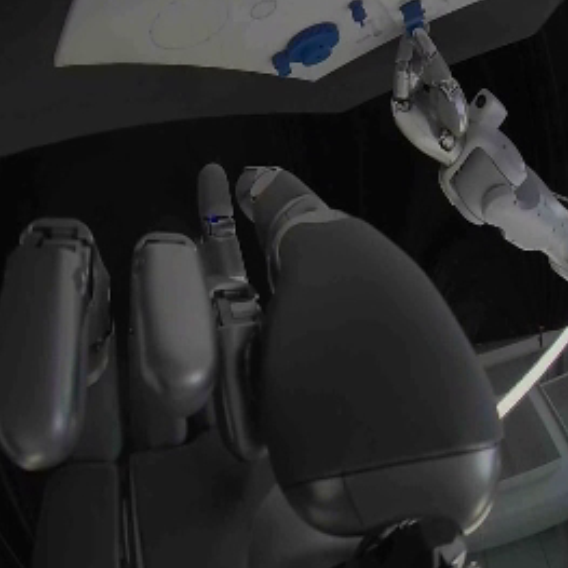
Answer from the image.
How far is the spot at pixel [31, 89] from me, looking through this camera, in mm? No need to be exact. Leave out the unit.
150
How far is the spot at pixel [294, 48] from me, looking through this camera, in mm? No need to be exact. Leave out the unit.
259
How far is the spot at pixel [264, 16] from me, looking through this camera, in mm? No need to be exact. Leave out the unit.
200
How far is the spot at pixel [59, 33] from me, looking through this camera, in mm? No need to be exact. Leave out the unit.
121
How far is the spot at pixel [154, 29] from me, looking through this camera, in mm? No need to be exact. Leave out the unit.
160
